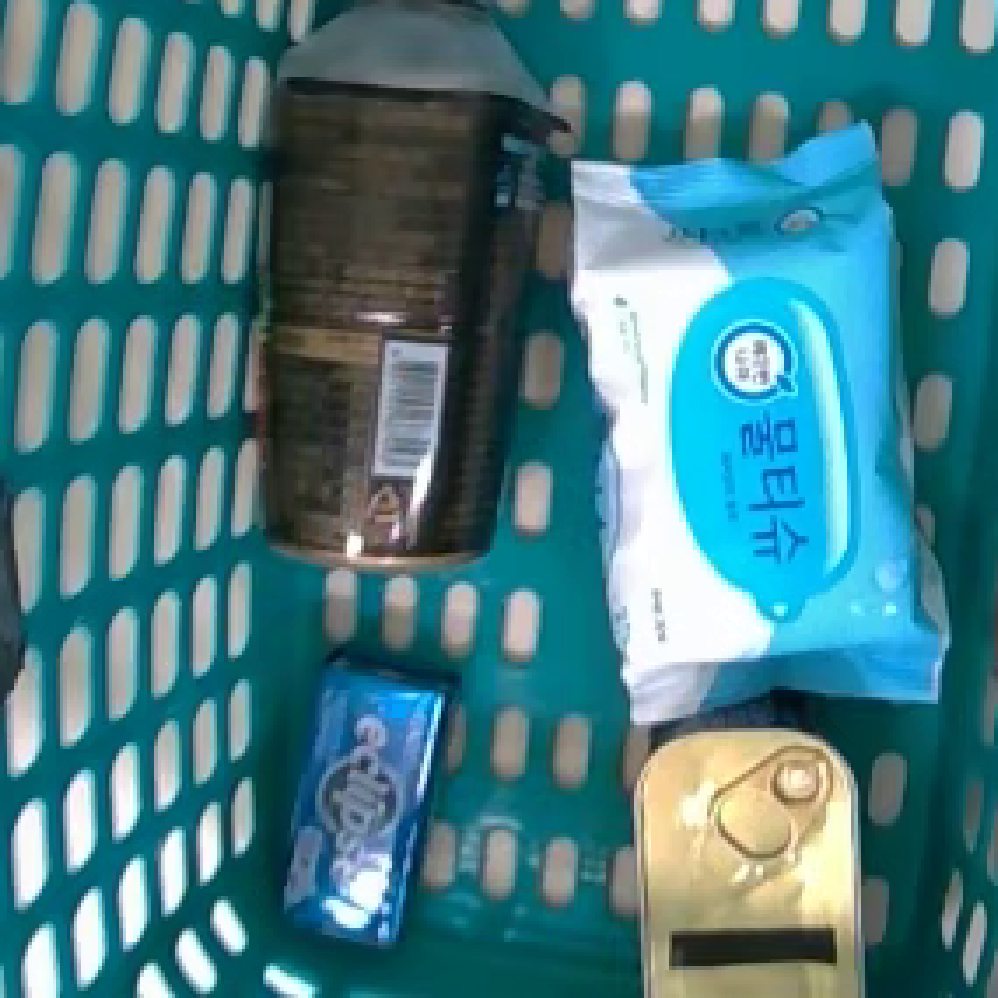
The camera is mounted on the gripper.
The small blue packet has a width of 35 millimetres.
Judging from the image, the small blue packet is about 76 millimetres long.
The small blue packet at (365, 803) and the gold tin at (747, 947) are 112 millimetres apart.
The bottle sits 322 millimetres from the camera.
